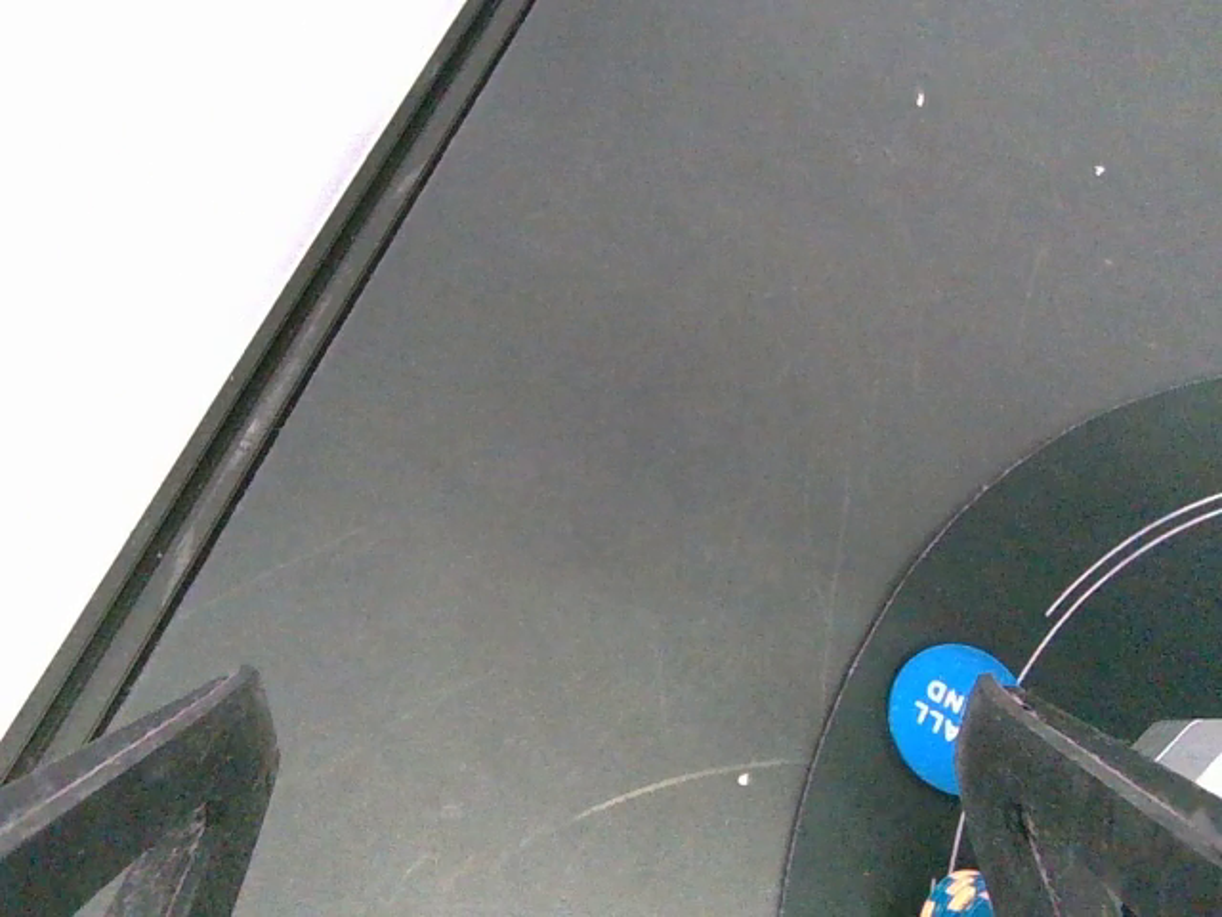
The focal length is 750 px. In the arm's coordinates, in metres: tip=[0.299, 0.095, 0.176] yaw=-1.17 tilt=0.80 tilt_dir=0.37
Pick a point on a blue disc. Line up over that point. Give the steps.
Blue disc: at (930, 688)
Spot straight below the gripper: (604, 736)
Error right in the image ≈ 0.111 m
Error up in the image ≈ 0.016 m
Image right, in the arm's axes = (cos(yaw), sin(yaw)) = (cos(-1.17), sin(-1.17)) = (0.390, -0.921)
Image up, in the arm's axes = (-sin(yaw), cos(yaw)) = (0.921, 0.390)
Move = error right * image right + error up * image up = 0.111 * (0.390, -0.921) + 0.016 * (0.921, 0.390) = (0.058, -0.096) m
Goal = tip + move = (0.299, 0.095) + (0.058, -0.096) = (0.357, -0.001) m
Length of the move = sqrt(0.058^2 + (-0.096)^2) = 0.112 m
Already lined up (within 0.02 m)? 0.112 >= 0.02, so no
